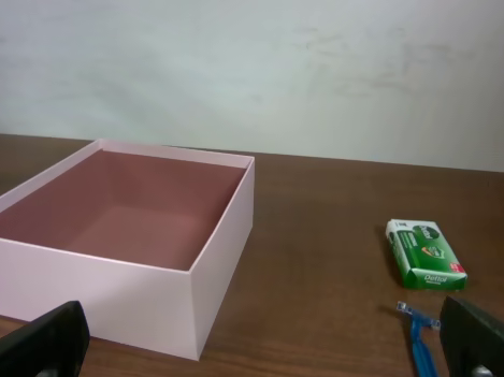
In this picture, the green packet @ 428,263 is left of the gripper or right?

right

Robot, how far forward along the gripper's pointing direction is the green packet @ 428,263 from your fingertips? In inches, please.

8.3 inches

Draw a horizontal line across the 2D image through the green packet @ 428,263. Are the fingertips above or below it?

below

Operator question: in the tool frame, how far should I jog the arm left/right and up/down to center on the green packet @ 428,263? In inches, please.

right 6.6 inches / down 5.3 inches

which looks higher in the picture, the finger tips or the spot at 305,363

the finger tips

